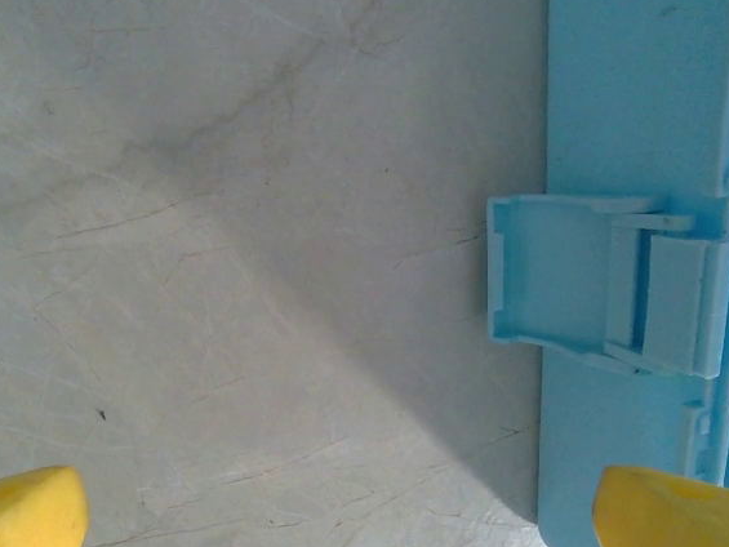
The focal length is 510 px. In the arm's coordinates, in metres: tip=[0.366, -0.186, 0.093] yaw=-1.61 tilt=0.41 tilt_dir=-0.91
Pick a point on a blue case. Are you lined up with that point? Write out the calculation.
Blue case: at (622, 268)
Where the gripper would land: (265, 373)
Offset right in the picture ≈ 0.084 m
Offset up in the picture ≈ 0.036 m
Picture right, in the arm's axes = (cos(yaw), sin(yaw)) = (cos(-1.61), sin(-1.61)) = (-0.039, -0.999)
Picture up, in the arm's axes = (-sin(yaw), cos(yaw)) = (0.999, -0.039)
Move = offset right · picture right + offset up · picture up = 0.084 · (-0.039, -0.999) + 0.036 · (0.999, -0.039) = (0.033, -0.085) m
Target = tip + move = (0.366, -0.186) + (0.033, -0.085) = (0.399, -0.271) m
Distance to move = √(0.033² + (-0.085)²) = 0.091 m
Lined up (within 0.02 m)? 0.091 ≥ 0.02, so no
